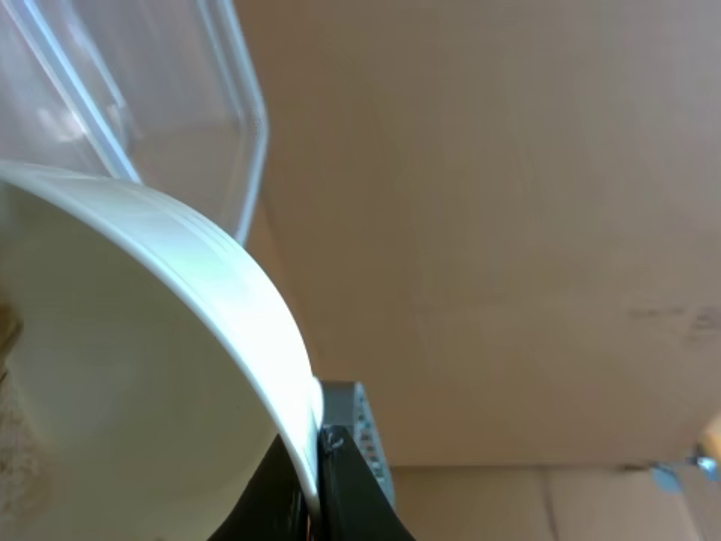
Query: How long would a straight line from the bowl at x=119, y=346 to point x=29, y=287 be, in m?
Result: Straight line: 0.028 meters.
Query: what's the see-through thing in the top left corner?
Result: a clear plastic container
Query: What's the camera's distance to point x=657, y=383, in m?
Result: 0.973 meters or so.
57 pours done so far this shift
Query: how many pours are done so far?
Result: 57 pours
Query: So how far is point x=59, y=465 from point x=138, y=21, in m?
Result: Just about 0.283 meters.
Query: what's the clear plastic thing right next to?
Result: the white bowl or cup
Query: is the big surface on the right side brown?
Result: yes, it's brown
